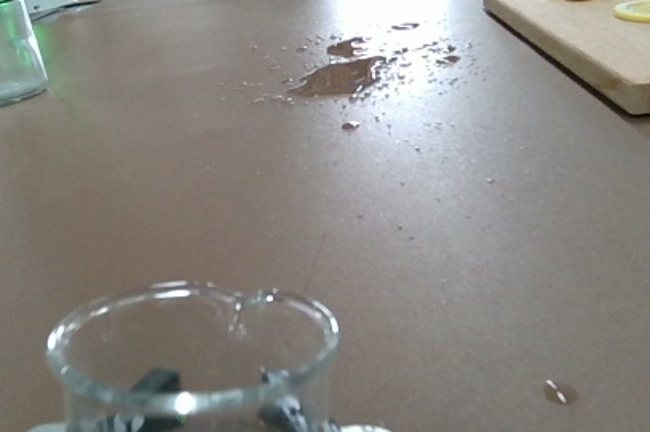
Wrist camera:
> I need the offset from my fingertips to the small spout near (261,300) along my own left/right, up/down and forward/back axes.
right 0.9 cm, then up 1.8 cm, then forward 2.6 cm
